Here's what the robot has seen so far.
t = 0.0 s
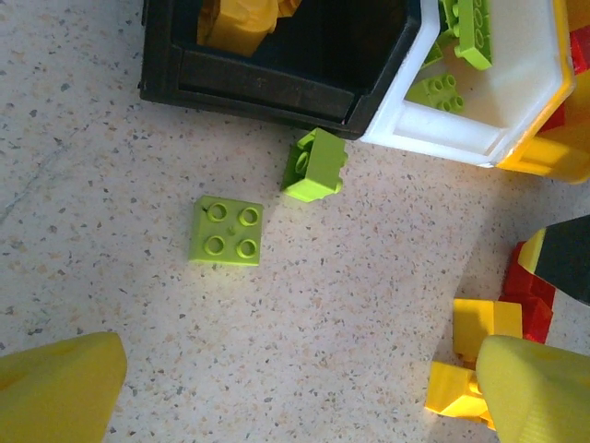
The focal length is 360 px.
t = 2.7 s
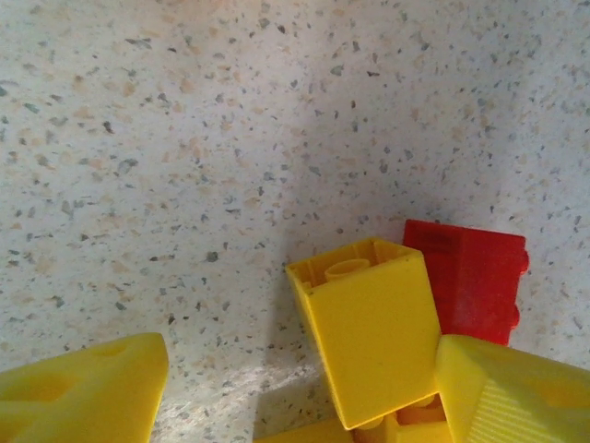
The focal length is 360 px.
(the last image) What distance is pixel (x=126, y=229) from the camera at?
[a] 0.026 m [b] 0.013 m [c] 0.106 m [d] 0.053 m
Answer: c
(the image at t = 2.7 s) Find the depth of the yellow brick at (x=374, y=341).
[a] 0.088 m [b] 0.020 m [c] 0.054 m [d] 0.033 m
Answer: a
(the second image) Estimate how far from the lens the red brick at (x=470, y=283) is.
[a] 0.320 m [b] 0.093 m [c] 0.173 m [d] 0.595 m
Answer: b
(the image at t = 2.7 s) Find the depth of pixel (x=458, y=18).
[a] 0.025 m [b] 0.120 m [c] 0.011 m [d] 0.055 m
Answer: b
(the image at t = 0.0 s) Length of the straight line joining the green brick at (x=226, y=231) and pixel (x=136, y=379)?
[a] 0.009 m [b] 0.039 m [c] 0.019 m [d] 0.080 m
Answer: d
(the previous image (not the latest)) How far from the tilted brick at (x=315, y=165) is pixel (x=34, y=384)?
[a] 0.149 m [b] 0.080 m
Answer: a
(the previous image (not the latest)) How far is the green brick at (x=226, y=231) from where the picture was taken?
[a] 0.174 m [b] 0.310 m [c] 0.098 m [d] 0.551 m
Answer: a
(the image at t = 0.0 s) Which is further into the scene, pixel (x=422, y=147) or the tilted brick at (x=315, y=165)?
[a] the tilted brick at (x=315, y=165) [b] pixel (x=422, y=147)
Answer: b
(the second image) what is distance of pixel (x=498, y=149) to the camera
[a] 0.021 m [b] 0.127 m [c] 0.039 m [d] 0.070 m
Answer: b
